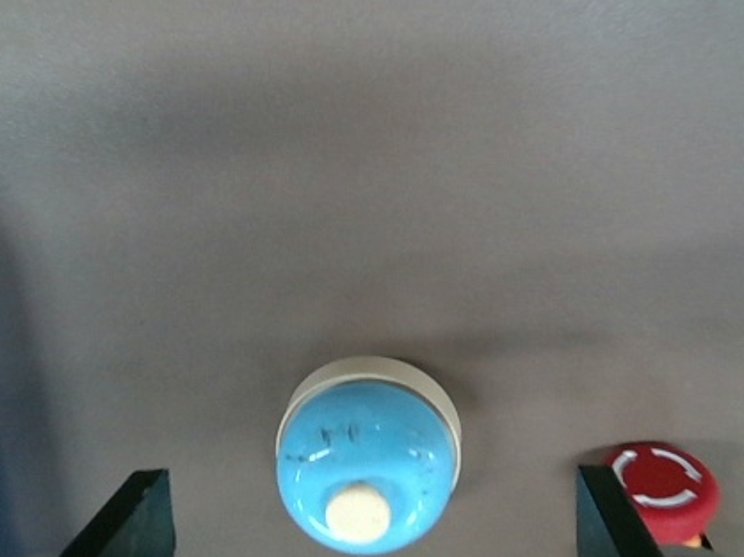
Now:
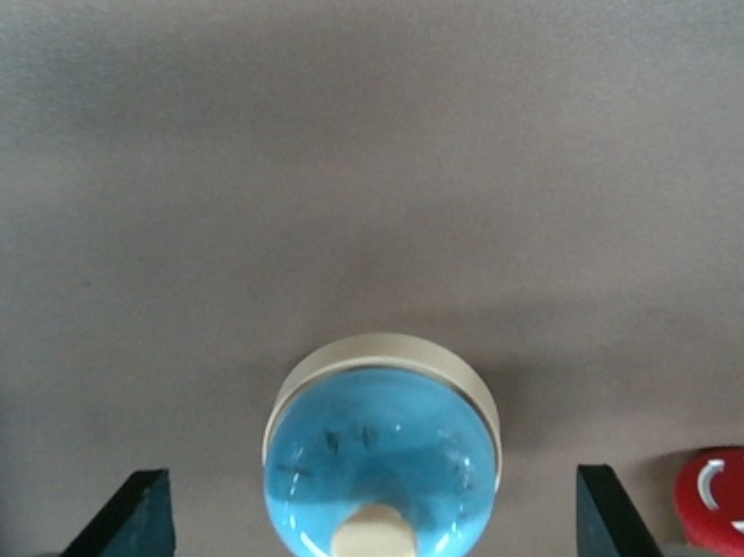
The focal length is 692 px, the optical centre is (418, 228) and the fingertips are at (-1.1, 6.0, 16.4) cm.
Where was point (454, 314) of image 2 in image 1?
[428, 333]
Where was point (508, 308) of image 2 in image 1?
[470, 329]
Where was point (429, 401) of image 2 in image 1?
[400, 405]
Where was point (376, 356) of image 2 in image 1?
[361, 373]
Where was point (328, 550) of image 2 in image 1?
[323, 521]
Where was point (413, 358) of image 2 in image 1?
[391, 374]
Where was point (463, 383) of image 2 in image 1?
[429, 392]
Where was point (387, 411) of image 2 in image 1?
[369, 414]
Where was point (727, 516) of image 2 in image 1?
[631, 493]
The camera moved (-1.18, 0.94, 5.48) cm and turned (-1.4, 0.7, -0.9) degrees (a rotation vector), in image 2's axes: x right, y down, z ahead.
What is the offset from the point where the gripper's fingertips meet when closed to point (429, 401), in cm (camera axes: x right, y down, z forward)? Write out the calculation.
In image 1: (400, 405)
Lens distortion: small
Without the rotation = (400, 405) rotated by (1.4, -0.7, 0.9) degrees = (389, 387)
Parallax in x = 389 - 429 = -40 px
Pixels from centre = 389 - 418 = -29 px
Depth = (focal length × move right - pixels from centre × move ahead) / parallax = (692 × (-1.18) - (-29) × 5.48) / (-40) = (-816.56 - (-158.92)) / (-40) = -657.64 / (-40) = 16.4 cm
Right of the camera = (x - centre x) × depth / focal length = (429 - 418) × 16.4 / 692 = 0.3 cm
Down from the camera = (y - centre y) × depth / focal length = (401 - 228) × 16.4 / 692 = 4.1 cm
From the fingertips = (right, down, depth) - fingertips = (0.3, 4.1, 16.4) - (-1.1, 6.0, 16.4) = (1.4, -1.9, 0.0) cm
Between the fingers? no
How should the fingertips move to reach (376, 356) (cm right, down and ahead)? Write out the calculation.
In image 1: (361, 373)
Lens distortion: small
Without the rotation = (361, 373) rotated by (1.4, -0.7, 0.9) degrees = (351, 355)
Parallax in x = 351 - 376 = -25 px
Pixels from centre = 351 - 418 = -67 px
Depth = (focal length × move right - pixels from centre × move ahead) / parallax = (692 × (-1.18) - (-67) × 5.48) / (-25) = (-816.56 - (-367.16)) / (-25) = -449.4 / (-25) = 18.0 cm
Right of the camera = (x - centre x) × depth / focal length = (376 - 418) × 18.0 / 692 = -1.1 cm
Down from the camera = (y - centre y) × depth / focal length = (356 - 228) × 18.0 / 692 = 3.3 cm
From the fingertips = (right, down, depth) - fingertips = (-1.1, 3.3, 18.0) - (-1.1, 6.0, 16.4) = (0.0, -2.7, 1.6) cm
Between the fingers? no
